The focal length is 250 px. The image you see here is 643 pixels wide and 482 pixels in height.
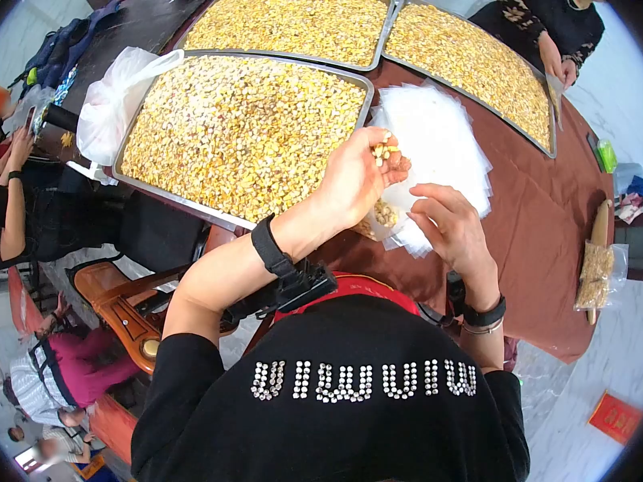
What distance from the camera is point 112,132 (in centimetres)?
41.7

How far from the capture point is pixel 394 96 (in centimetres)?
44.8

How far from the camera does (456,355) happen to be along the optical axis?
0.592 feet

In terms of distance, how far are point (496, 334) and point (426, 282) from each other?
227 mm

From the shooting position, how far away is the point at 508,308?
0.48 meters

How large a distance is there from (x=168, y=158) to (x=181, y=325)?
1.215 feet

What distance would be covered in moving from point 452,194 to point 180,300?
0.33m

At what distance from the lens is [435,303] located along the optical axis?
48.2 centimetres

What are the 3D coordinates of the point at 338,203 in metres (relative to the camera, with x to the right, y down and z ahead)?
(0.016, -0.034, 0.222)

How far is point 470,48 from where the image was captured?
1.319ft

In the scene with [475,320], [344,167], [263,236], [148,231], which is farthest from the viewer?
[148,231]

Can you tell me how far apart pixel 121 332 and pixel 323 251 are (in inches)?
20.17

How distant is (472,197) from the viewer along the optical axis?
1.426 feet

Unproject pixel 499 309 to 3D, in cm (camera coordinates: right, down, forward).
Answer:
(22.9, 8.8, 24.7)

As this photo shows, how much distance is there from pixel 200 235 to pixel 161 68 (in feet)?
2.25

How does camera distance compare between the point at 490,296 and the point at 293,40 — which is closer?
the point at 490,296

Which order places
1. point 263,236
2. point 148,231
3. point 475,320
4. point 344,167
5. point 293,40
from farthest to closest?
1. point 148,231
2. point 293,40
3. point 475,320
4. point 263,236
5. point 344,167

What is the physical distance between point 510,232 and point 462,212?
402 millimetres

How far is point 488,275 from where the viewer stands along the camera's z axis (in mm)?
240

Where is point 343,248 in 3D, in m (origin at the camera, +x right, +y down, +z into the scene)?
(0.042, 0.014, 0.479)

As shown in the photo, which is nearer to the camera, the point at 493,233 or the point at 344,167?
the point at 344,167

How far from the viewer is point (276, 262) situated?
0.785 ft
